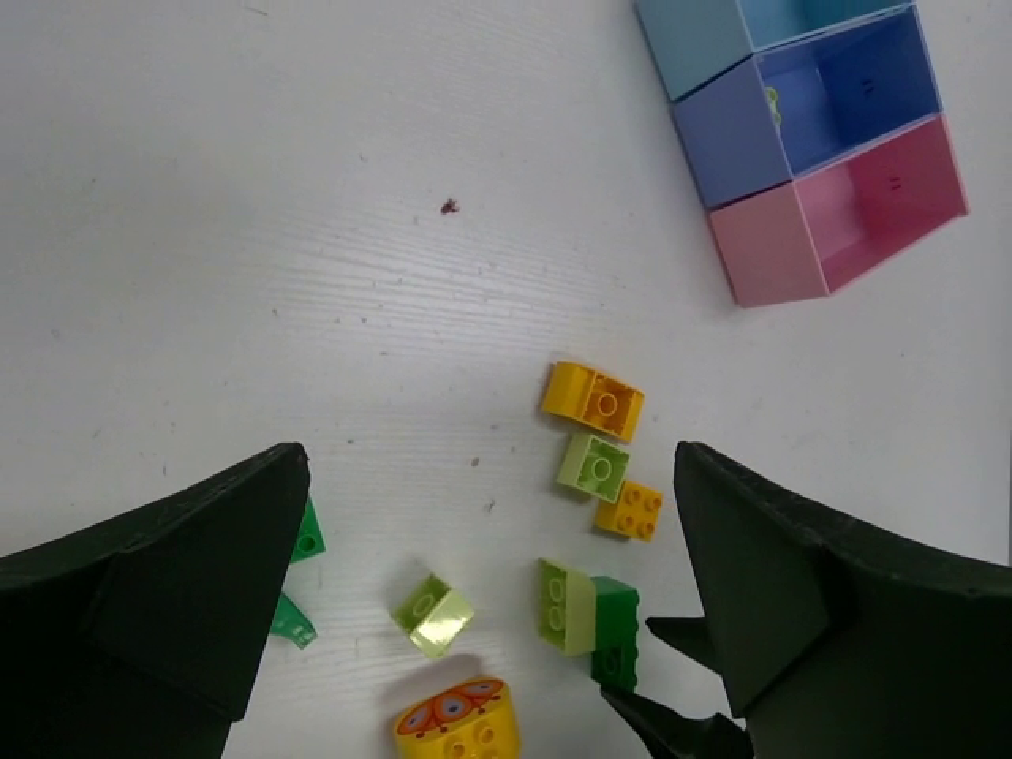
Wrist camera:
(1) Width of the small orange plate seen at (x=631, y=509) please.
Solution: About 37 mm
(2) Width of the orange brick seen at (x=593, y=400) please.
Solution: About 33 mm
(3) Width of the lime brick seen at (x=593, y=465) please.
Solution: About 39 mm
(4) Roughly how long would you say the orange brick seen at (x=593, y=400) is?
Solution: About 59 mm
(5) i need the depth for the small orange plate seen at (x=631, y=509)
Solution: About 371 mm
